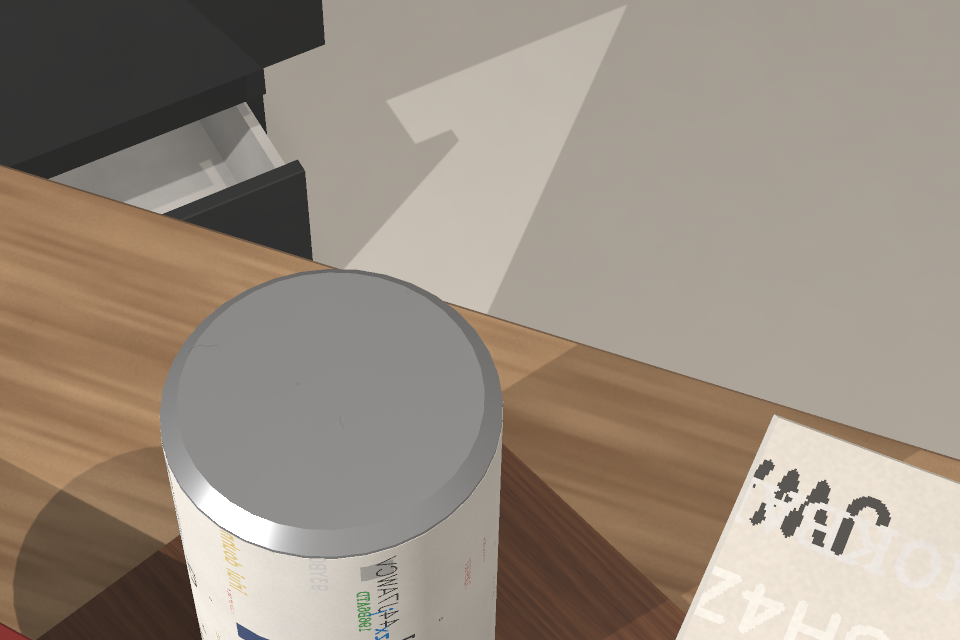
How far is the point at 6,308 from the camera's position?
612 mm

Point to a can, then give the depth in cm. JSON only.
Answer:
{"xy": [337, 463], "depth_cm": 45.2}

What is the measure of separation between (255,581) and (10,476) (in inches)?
5.68

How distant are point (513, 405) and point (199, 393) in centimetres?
15.0

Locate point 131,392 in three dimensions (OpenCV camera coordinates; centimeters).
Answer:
(-9.6, 2.0, 59.6)

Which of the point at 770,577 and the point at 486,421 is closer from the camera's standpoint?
the point at 770,577

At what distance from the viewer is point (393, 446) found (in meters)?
0.455

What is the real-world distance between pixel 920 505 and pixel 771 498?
1.8cm

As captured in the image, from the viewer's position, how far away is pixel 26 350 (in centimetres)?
60.4

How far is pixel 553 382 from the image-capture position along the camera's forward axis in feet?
1.966

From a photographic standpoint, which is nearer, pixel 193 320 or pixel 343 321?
pixel 343 321

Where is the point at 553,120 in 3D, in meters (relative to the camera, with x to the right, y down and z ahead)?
(0.060, -0.162, 1.755)

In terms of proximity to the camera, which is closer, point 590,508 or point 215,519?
point 215,519

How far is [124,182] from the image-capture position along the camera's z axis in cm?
168.7

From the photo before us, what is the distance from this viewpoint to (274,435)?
456mm

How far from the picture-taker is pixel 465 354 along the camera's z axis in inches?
18.44

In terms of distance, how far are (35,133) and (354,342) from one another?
2.790 feet

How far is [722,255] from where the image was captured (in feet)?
5.501
